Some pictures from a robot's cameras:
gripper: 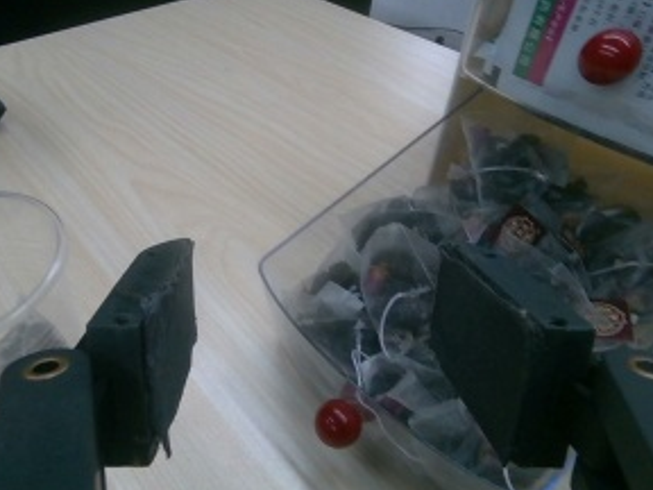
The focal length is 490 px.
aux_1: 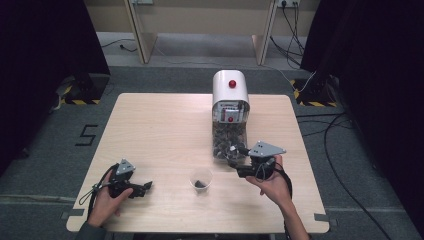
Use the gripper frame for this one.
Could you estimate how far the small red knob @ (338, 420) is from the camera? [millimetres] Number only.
177
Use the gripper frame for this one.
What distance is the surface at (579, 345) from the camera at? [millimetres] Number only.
73
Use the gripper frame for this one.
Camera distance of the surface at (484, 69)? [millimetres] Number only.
215
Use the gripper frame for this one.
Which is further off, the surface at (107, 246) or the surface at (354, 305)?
surface at (107, 246)
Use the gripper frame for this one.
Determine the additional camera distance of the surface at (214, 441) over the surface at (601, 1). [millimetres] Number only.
32
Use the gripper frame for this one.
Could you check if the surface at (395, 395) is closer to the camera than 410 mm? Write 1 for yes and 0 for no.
1
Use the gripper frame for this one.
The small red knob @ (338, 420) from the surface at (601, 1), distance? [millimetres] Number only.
166
